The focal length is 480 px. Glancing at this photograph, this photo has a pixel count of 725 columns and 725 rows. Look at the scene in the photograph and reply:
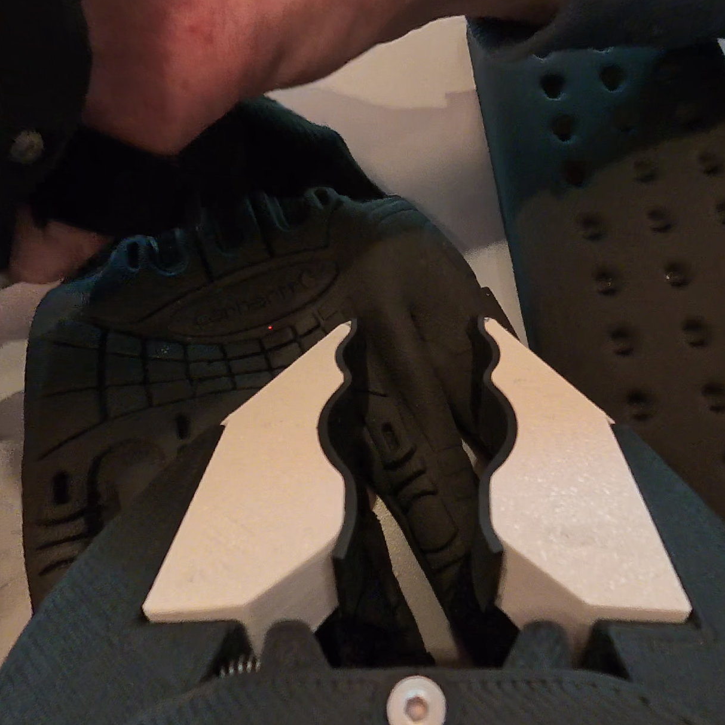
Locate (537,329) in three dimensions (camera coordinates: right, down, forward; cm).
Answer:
(6.1, -1.1, 16.0)

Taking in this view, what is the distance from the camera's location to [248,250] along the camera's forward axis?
0.156m

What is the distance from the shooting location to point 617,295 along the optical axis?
0.496ft

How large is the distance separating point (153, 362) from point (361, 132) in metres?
0.126

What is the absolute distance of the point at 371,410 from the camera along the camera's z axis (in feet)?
0.430

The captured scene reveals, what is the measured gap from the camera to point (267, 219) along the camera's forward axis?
0.524 ft

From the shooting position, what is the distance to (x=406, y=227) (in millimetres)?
161

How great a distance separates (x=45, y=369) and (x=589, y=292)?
16.6 cm

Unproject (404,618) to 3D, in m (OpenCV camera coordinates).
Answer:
(0.013, 0.074, 0.136)

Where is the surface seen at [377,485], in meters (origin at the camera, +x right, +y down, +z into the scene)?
(0.005, 0.034, 0.131)

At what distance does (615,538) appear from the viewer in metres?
0.066

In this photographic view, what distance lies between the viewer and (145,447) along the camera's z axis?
0.437ft

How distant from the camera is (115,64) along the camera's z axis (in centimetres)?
9.7

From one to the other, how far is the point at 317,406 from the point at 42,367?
0.093m

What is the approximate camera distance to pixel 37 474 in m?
0.134

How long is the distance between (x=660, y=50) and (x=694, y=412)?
14.9cm
